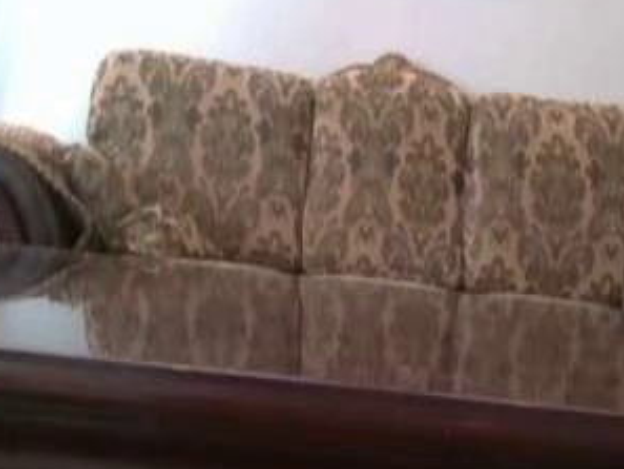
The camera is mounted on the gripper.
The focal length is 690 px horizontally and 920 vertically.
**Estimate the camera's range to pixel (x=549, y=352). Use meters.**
~0.741 m

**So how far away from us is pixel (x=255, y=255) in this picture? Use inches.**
~89.6 in

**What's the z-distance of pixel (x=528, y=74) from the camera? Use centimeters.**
~257.7 cm

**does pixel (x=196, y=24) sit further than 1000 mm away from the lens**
yes

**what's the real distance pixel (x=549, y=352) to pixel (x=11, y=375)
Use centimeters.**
~53.4 cm

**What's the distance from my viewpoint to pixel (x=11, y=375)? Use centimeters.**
~53.9 cm

